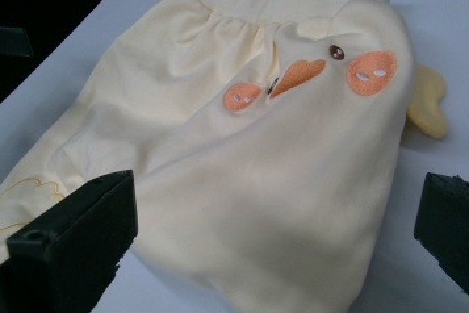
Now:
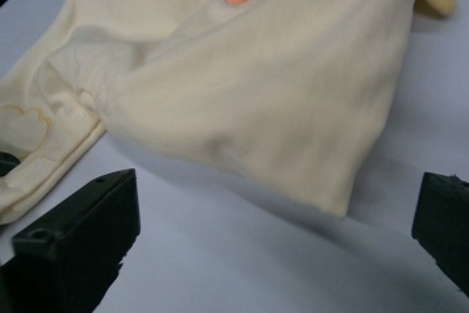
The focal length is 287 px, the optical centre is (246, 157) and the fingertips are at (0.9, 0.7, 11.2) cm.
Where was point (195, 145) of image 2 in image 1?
[183, 271]
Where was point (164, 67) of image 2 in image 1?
[160, 186]
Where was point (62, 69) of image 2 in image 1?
[75, 160]
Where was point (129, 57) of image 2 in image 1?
[132, 160]
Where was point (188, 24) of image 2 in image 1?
[190, 127]
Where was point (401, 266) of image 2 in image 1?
out of view
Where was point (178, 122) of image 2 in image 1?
[169, 246]
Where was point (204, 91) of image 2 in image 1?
[195, 216]
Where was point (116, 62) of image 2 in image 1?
[120, 166]
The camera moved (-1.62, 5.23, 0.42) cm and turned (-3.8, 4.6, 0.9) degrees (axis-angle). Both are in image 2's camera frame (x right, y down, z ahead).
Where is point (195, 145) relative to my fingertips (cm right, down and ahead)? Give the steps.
Same point in image 1: (183, 271)
Lens distortion: small
Without the rotation = (183, 271) rotated by (3.8, -4.6, -0.9) degrees = (162, 253)
Disparity in y = 253 - 145 = 108 px
Pixels from centre = 253 - 157 = 96 px
Depth = (focal length * move down - pixels from centre * move ahead) / disparity = (287 * 5.23 - 96 * 0.42) / 108 = (1501.01 - 40.32) / 108 = 1460.69 / 108 = 13.5 cm
Right of the camera = (x - centre x) * depth / focal length = (195 - 246) * 13.5 / 287 = -2.4 cm
Down from the camera = (y - centre y) * depth / focal length = (145 - 157) * 13.5 / 287 = -0.6 cm
From the fingertips = (right, down, depth) - fingertips = (-2.4, -0.6, 13.5) - (0.9, 0.7, 11.2) = (-3.3, -1.3, 2.3) cm
Between the fingers? no
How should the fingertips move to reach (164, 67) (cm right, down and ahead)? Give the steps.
Same point in image 1: (160, 186)
Lens distortion: small
Without the rotation = (160, 186) rotated by (3.8, -4.6, -0.9) degrees = (135, 169)
Disparity in y = 169 - 67 = 102 px
Pixels from centre = 169 - 157 = 12 px
Depth = (focal length * move down - pixels from centre * move ahead) / disparity = (287 * 5.23 - 12 * 0.42) / 102 = (1501.01 - 5.04) / 102 = 1495.97 / 102 = 14.7 cm
Right of the camera = (x - centre x) * depth / focal length = (164 - 246) * 14.7 / 287 = -4.2 cm
Down from the camera = (y - centre y) * depth / focal length = (67 - 157) * 14.7 / 287 = -4.6 cm
From the fingertips = (right, down, depth) - fingertips = (-4.2, -4.6, 14.7) - (0.9, 0.7, 11.2) = (-5.1, -5.3, 3.5) cm
Between the fingers? no
